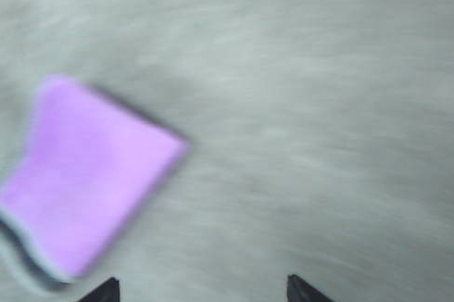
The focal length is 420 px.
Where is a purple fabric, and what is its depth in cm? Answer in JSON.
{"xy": [94, 158], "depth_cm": 28.4}
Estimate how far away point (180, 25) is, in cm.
33.5
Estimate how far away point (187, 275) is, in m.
0.26
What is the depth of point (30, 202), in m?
0.31
